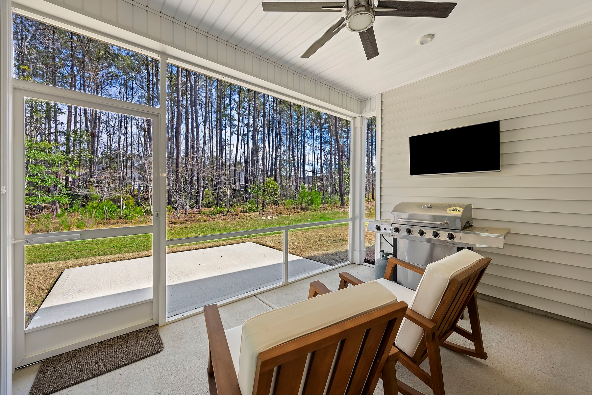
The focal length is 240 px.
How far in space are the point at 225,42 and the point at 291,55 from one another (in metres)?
0.79

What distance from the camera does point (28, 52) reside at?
1.83m

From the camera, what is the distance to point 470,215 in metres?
2.71

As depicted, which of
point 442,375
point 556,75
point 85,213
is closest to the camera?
point 442,375

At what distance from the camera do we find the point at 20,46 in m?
1.81

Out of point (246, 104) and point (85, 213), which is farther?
point (246, 104)

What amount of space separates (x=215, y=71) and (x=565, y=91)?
373 cm

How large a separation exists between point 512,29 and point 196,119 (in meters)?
3.48

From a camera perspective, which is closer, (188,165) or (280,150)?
(188,165)

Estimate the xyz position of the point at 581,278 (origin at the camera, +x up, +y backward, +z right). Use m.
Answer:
(-0.81, -2.38, 2.87)

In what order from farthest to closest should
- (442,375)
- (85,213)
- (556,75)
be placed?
(556,75), (85,213), (442,375)

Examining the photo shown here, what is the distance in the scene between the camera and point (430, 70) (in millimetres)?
3277

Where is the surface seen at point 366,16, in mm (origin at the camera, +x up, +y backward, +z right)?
(1315, -1724, 510)

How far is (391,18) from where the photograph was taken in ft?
7.47

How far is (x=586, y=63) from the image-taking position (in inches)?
91.4

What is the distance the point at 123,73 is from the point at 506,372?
4.05 m

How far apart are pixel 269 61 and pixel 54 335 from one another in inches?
137

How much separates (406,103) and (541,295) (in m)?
2.89

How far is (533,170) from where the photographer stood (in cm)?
262

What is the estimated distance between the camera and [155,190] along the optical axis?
2.37 m

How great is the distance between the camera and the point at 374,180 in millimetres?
4223

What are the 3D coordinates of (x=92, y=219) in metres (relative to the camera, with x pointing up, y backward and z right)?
(-0.19, -2.07, -1.77)

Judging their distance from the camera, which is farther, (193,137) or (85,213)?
(193,137)
